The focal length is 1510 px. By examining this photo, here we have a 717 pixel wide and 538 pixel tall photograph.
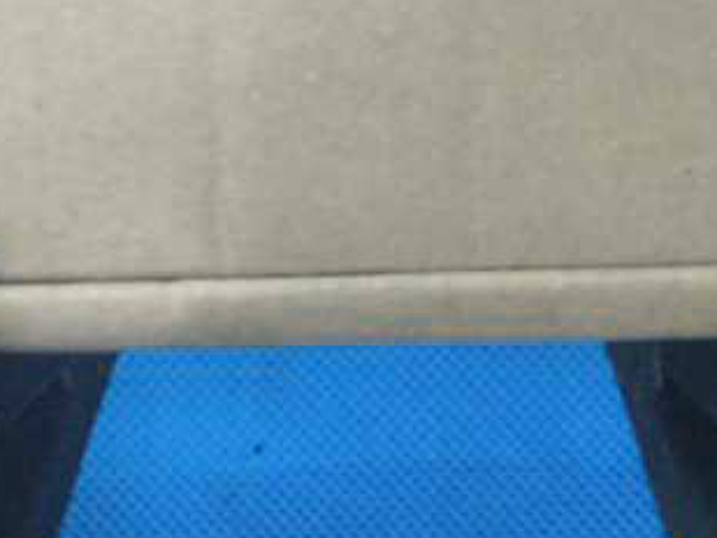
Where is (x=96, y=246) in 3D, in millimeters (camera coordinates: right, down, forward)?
(-17, -1, 100)

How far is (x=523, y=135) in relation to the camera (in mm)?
95

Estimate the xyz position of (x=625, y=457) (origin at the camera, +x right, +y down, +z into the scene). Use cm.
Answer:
(3.4, 2.4, 19.5)

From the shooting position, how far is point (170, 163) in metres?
0.097

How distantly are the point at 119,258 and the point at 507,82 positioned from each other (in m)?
0.028

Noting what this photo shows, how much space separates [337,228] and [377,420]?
3.78 inches

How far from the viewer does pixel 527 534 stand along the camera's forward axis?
196 millimetres

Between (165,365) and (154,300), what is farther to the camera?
(165,365)

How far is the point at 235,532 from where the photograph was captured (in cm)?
19.5

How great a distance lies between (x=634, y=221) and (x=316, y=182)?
0.021 meters

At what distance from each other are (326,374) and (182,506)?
2.5cm

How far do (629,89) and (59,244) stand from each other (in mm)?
39

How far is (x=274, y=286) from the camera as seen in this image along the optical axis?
0.332 ft

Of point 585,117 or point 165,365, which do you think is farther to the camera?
point 165,365

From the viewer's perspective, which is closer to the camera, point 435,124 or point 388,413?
point 435,124

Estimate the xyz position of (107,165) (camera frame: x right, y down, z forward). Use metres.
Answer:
(-0.016, -0.007, 0.097)

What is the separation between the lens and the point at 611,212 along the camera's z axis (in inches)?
3.89

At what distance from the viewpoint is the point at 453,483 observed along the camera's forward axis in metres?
0.195

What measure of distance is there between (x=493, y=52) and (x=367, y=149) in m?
0.010

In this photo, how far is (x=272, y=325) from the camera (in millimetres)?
101

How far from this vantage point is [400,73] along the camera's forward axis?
9.3cm
